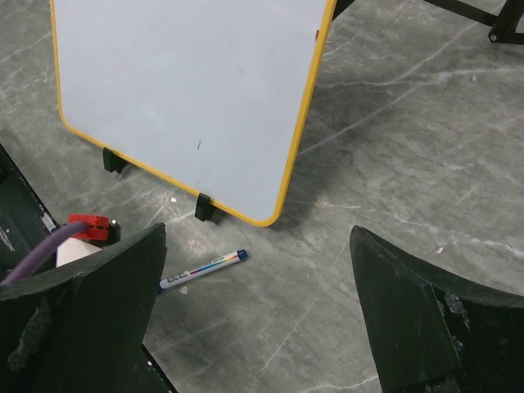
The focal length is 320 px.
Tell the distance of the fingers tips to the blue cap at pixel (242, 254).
My estimate: 7.7 inches.
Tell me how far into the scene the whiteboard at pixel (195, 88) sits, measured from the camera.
Its depth is about 12.1 inches.
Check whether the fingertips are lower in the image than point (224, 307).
No.
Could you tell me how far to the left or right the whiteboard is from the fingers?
That's 2.6 inches left.
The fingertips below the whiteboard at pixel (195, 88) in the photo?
Yes.
